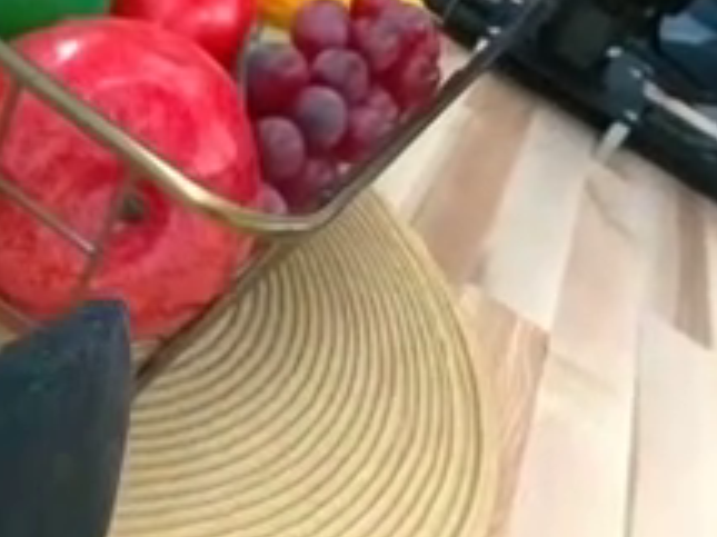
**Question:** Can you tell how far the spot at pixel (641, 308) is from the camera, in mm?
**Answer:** 559

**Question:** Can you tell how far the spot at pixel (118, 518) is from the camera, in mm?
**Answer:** 292

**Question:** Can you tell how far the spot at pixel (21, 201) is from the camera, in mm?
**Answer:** 226

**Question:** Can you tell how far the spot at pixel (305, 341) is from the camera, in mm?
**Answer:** 389

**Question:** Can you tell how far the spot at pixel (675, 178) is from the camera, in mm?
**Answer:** 738

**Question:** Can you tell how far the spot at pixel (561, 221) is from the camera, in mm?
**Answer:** 589

